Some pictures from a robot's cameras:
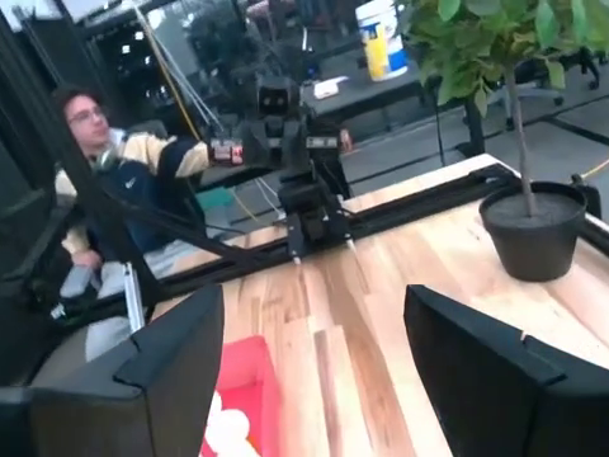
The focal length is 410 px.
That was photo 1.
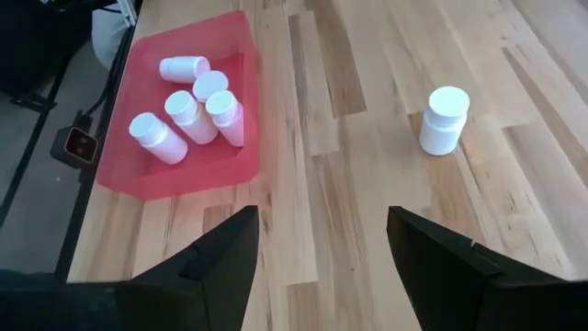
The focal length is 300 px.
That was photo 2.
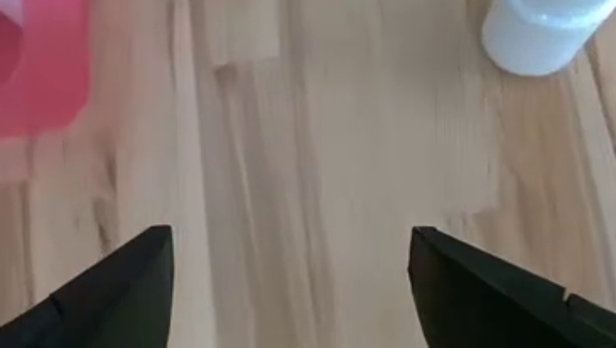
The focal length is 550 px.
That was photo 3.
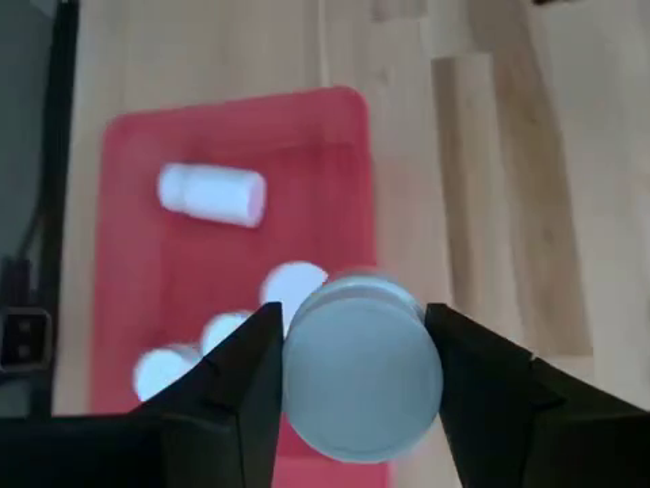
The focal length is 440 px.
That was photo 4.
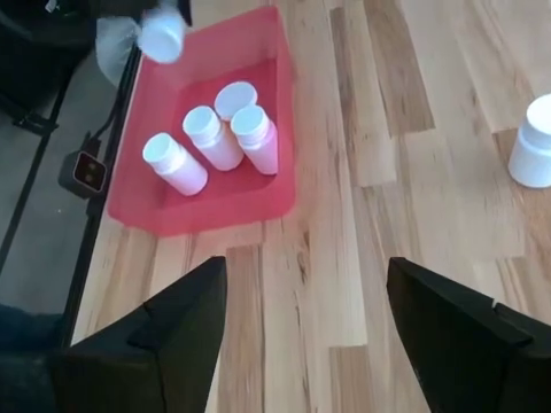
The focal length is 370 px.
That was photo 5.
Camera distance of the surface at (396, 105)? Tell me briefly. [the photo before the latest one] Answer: That's 0.34 metres.
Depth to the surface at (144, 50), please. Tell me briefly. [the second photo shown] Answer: Somewhere near 0.44 metres.
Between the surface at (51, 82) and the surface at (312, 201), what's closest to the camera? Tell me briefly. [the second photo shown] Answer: The surface at (312, 201) is in front.
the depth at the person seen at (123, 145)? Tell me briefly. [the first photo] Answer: Somewhere near 1.65 metres.
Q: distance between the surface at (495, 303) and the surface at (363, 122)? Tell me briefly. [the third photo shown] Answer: Straight line: 0.18 metres.
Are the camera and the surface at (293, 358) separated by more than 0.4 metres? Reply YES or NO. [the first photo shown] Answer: YES
